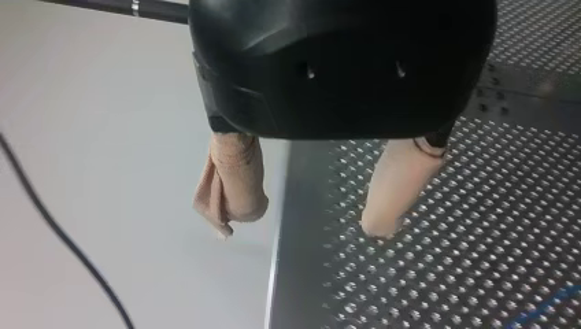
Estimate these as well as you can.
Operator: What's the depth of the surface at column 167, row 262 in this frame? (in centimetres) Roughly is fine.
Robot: I'd estimate 38 centimeters.
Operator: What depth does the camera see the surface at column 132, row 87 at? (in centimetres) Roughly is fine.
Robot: 51 centimeters.
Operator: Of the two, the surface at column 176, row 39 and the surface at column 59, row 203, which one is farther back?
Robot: I think the surface at column 176, row 39.
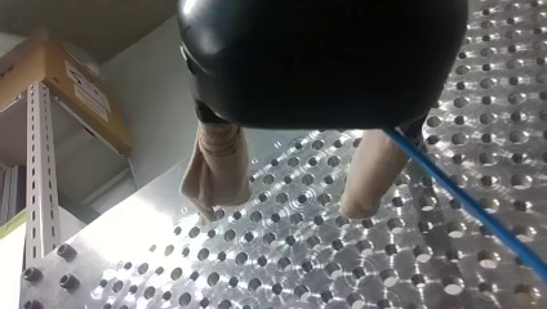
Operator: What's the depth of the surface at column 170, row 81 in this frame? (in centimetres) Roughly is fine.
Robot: I'd estimate 173 centimeters.
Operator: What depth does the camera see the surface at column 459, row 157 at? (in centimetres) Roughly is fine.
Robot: 21 centimeters.
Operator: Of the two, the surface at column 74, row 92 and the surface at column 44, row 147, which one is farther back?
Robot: I think the surface at column 74, row 92.
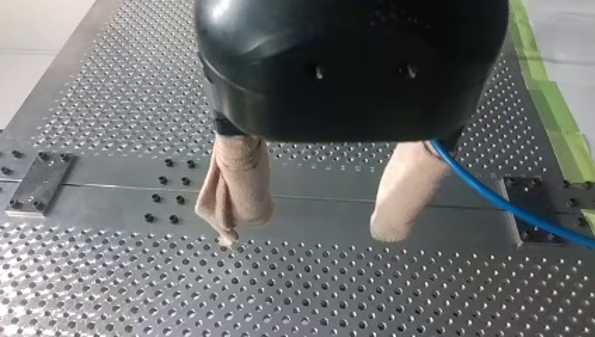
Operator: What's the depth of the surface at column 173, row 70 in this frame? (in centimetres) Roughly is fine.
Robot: I'd estimate 71 centimeters.
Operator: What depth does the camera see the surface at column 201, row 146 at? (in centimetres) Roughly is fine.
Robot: 60 centimeters.
